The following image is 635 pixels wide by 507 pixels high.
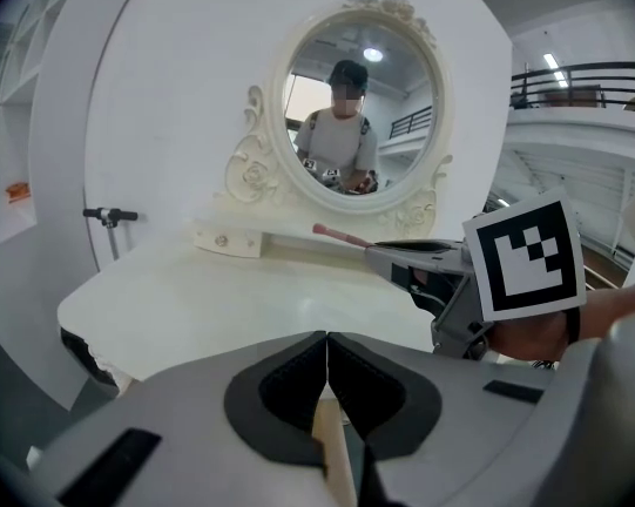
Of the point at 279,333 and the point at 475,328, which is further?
the point at 279,333

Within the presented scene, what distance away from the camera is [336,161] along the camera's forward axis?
46.5 centimetres

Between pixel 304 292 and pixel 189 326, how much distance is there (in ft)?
0.71

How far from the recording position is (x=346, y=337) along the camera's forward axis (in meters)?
0.10

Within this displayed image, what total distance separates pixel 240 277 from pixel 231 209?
0.22 metres

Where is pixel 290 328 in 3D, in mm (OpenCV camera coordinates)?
(-44, 121, 275)

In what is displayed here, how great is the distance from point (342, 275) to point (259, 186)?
0.33 metres

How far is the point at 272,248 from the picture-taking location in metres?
0.50

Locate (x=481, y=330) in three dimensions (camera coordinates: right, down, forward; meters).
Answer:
(0.108, 0.053, 0.086)

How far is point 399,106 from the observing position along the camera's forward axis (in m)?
0.40

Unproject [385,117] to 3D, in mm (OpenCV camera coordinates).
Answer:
(198, -399, 420)

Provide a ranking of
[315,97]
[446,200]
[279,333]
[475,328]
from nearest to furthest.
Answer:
1. [475,328]
2. [279,333]
3. [315,97]
4. [446,200]

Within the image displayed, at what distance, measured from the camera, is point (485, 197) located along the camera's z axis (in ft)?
1.83

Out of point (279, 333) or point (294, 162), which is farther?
point (294, 162)

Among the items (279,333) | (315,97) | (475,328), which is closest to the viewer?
(475,328)

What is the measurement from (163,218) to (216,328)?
496 millimetres

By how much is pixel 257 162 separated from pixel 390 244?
0.40 meters

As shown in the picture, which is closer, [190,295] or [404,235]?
[190,295]

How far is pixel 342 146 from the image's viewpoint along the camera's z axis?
0.45m

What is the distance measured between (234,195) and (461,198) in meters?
0.77

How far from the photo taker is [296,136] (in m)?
0.42

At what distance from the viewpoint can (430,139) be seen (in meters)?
0.43

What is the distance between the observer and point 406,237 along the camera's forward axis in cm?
54.9
